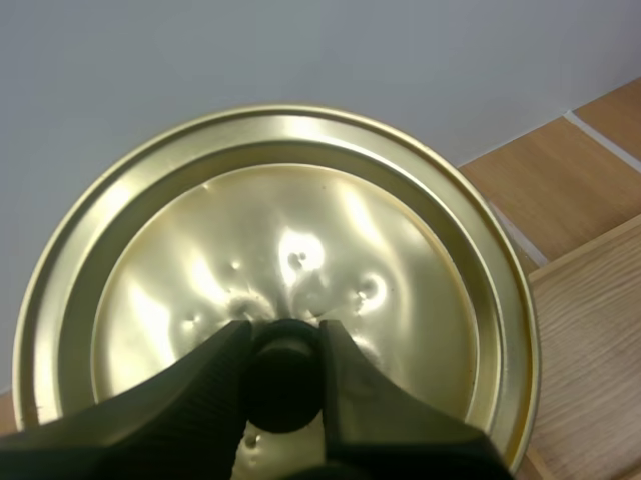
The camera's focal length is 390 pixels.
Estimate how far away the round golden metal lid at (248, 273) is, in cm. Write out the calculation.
Actual size: about 16.8 cm
Endpoints: (42, 256), (530, 298)
Size in pixels = sqrt((530 - 42)^2 + (298 - 256)^2) = 490 px
Depth = focal length * actual size / size in pixels = 390 * 16.8 / 490 = 13.4 cm
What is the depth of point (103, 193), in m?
0.136
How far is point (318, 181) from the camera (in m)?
0.144
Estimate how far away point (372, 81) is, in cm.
29.7
